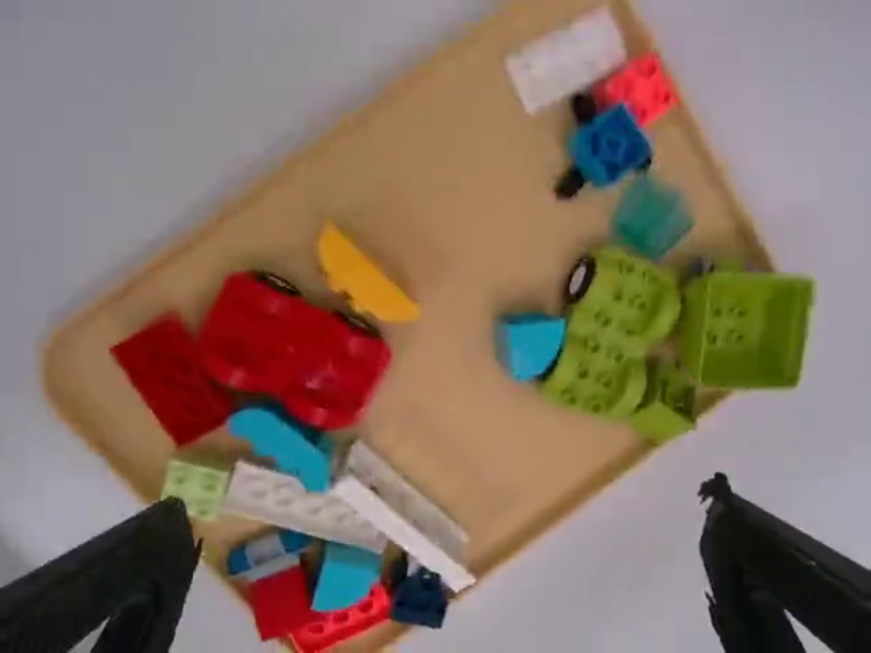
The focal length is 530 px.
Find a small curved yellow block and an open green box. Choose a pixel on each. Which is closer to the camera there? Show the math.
Small curved yellow block: pixel (364, 275), depth ≈ 27.0 cm
Open green box: pixel (745, 329), depth ≈ 30.6 cm
Depths: 27.0 < 30.6
Answer: small curved yellow block
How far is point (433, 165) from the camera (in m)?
0.295
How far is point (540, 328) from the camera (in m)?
0.287
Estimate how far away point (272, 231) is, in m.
0.290
